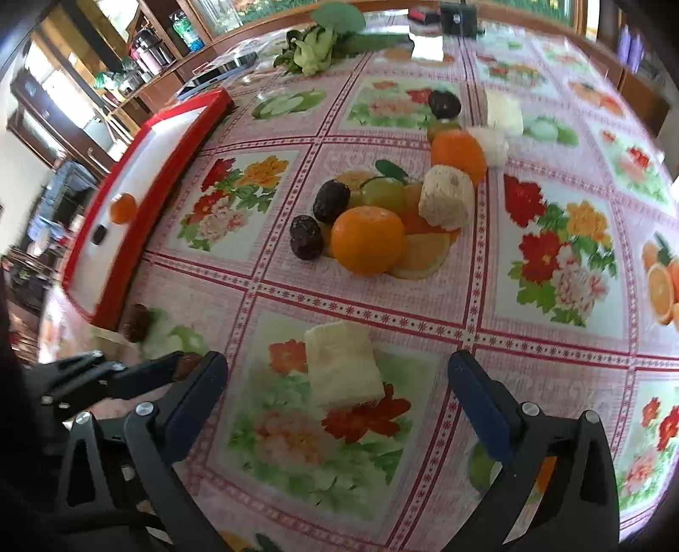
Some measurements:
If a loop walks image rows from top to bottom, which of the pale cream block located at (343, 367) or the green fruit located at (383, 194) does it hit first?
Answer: the green fruit
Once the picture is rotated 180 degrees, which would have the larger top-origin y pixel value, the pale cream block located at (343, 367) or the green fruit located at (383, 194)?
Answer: the green fruit
